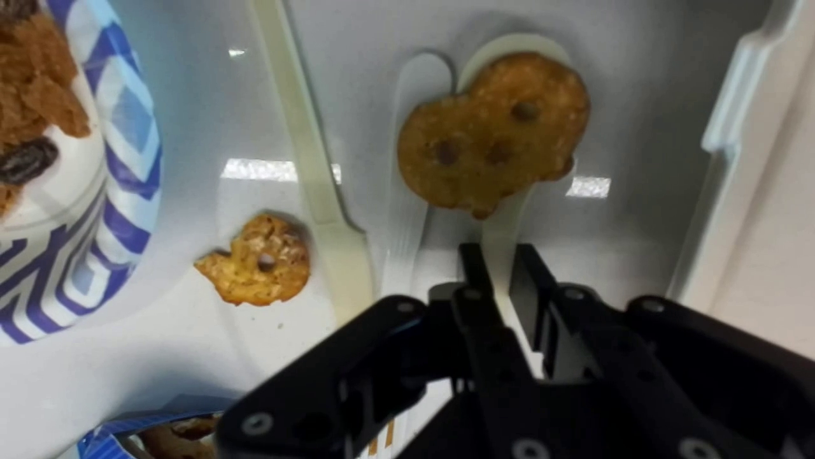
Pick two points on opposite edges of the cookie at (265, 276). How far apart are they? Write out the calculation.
Physical size ≈ 2.9 cm
Edge pixels: (236, 237), (284, 300)
Apparent size = √((284 − 236)² + (300 − 237)²) = 79 px
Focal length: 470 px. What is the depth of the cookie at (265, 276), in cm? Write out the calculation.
Depth = focal length × physical size / apparent size = 470 × 2.9 / 79 = 17.3 cm
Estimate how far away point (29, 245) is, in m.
0.158
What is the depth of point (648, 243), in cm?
17.4
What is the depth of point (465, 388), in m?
0.102
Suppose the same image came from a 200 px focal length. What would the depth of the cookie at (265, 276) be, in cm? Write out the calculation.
Depth = focal length × physical size / apparent size = 200 × 2.9 / 79 = 7.3 cm
